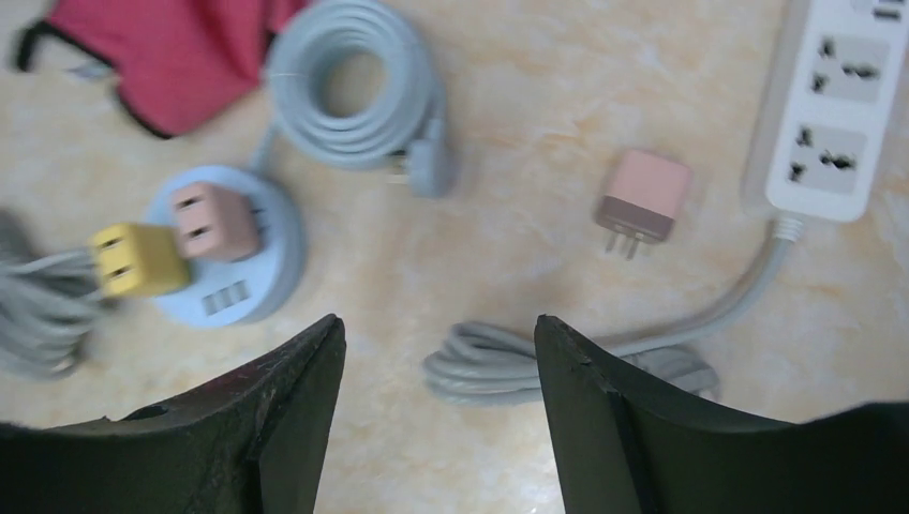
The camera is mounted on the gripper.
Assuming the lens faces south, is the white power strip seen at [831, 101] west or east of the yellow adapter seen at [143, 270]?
west
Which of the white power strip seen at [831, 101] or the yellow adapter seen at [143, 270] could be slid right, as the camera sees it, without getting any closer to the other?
the white power strip
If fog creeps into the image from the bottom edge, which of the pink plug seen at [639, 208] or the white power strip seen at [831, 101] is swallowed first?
the pink plug
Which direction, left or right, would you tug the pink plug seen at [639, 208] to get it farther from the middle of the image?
right
